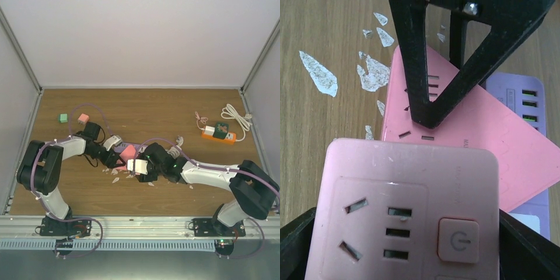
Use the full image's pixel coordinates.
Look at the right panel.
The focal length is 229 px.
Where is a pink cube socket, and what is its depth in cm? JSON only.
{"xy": [407, 221], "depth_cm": 7.2}
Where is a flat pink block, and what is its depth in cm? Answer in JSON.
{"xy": [478, 140], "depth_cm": 14.1}
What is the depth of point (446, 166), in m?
0.076
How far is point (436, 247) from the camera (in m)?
0.070
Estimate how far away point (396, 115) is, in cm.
14.2
